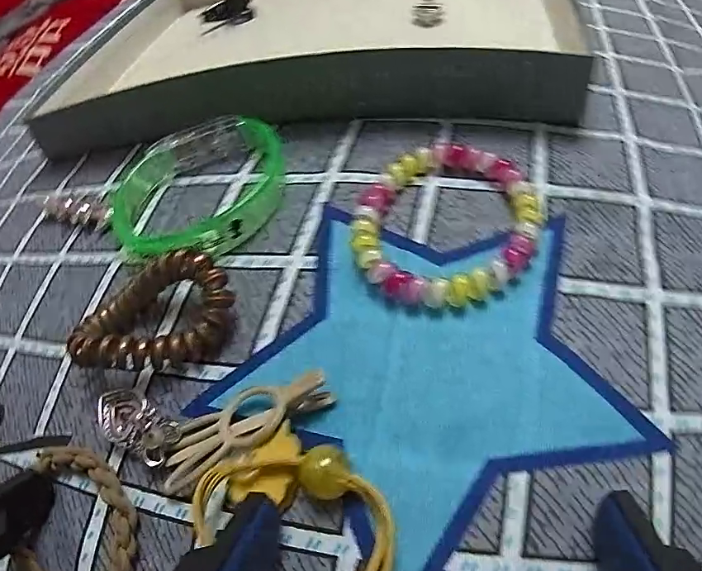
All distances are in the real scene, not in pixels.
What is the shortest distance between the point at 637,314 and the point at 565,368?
1.27 inches

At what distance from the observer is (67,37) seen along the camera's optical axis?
0.880 meters

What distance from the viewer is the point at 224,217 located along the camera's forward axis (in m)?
0.172

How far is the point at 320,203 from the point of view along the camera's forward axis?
0.615 ft

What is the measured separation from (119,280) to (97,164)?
10.0 centimetres

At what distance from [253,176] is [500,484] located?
15.2 centimetres

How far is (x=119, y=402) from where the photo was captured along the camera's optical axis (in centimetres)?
14.6

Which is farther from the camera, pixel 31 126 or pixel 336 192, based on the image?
pixel 31 126

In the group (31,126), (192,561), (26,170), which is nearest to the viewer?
(192,561)

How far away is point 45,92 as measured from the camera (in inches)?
9.81

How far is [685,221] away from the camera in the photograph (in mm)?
156

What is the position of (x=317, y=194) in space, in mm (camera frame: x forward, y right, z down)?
(191, -13, -34)

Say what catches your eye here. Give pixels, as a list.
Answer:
- yellow cord charm (318, 473)
- beaded bracelet (450, 226)

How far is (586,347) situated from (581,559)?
61 millimetres

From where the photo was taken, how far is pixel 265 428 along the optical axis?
13.2 cm

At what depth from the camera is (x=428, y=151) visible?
186mm

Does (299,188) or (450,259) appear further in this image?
(299,188)

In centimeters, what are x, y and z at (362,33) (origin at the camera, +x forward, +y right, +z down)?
(27.1, 0.2, -14.7)
